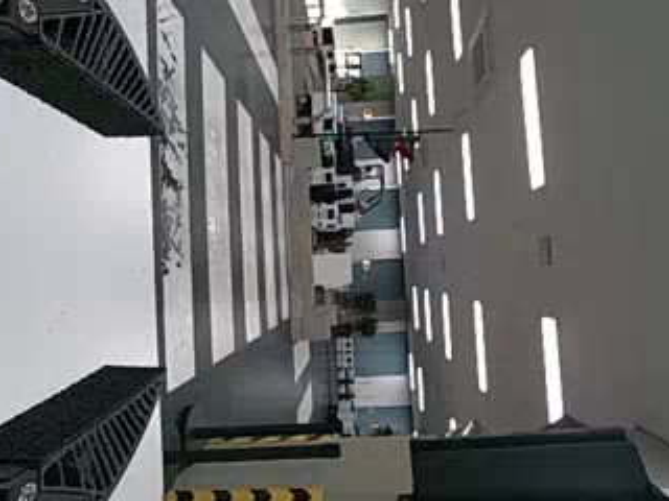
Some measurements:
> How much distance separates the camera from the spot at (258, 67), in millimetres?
About 5187 mm.
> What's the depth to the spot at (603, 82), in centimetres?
I'd estimate 299.7 cm.
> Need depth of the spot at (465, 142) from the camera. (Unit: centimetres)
655.5 cm, roughly.
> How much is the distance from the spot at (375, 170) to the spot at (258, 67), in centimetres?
Close to 576.3 cm.
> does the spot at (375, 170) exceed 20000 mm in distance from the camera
no
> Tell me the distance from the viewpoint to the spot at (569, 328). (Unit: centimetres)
Maybe 363.9 cm.
